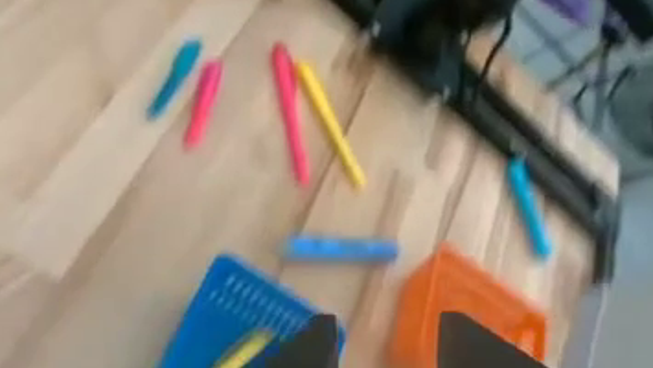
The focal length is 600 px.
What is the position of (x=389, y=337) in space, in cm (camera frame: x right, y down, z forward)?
(5.6, 13.8, 52.5)

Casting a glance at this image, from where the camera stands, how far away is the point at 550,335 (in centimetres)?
65.9

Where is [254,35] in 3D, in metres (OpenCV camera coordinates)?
(-0.068, -0.138, 0.576)

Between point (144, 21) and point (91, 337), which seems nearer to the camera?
point (91, 337)

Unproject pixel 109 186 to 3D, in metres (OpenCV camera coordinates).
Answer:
(-0.156, 0.003, 0.432)

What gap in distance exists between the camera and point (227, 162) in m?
0.500

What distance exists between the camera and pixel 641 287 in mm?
259

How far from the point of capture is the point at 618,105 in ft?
9.026

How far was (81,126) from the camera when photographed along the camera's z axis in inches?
17.30

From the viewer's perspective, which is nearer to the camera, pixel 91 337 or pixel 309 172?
pixel 91 337

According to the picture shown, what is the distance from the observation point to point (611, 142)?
281.1 cm

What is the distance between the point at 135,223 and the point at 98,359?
0.101 m

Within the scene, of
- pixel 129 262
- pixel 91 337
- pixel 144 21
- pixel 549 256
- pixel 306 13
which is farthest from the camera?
pixel 549 256

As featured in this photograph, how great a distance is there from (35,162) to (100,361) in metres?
0.142

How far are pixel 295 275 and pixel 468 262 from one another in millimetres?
160

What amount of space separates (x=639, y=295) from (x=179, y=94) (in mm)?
375

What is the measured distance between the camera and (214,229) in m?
0.468

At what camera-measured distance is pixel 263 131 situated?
1.758ft

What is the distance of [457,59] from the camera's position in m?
0.712

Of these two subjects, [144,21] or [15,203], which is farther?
[144,21]

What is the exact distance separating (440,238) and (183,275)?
28.7 cm

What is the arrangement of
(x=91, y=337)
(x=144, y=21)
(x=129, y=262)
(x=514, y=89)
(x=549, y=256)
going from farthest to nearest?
(x=514, y=89) → (x=549, y=256) → (x=144, y=21) → (x=129, y=262) → (x=91, y=337)

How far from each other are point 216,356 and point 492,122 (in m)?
0.458
